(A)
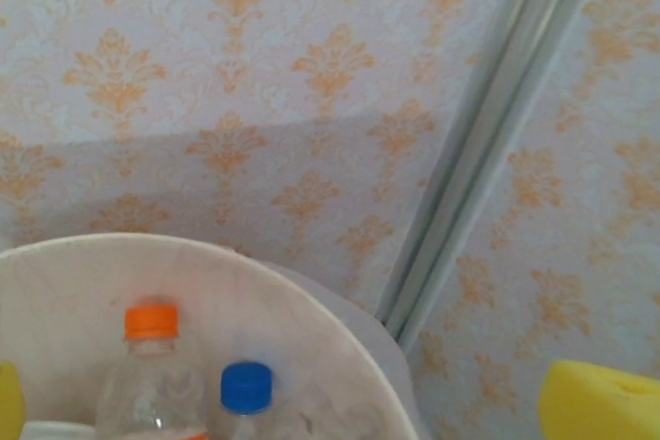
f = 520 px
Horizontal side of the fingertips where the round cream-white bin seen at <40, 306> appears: left
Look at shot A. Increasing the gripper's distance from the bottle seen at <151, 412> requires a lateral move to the right.
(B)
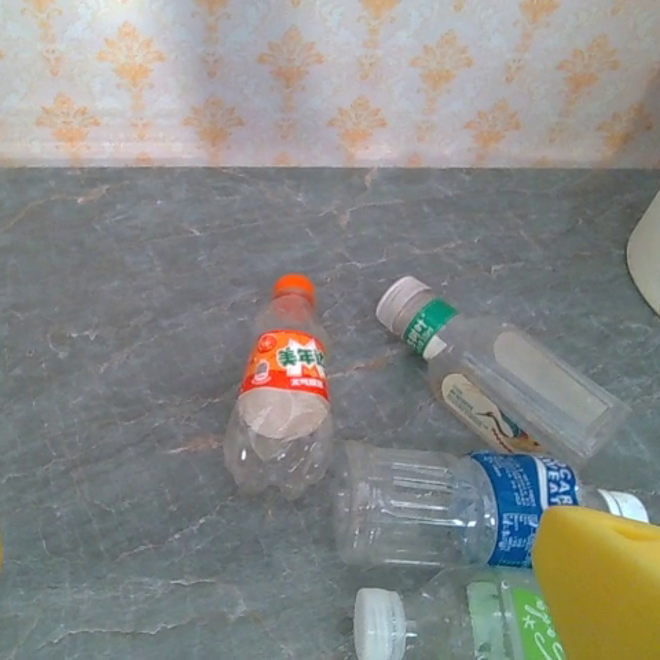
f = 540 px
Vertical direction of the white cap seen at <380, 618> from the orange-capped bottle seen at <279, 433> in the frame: down
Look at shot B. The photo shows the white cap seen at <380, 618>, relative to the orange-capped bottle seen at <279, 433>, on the right.
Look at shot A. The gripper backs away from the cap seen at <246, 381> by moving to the right.
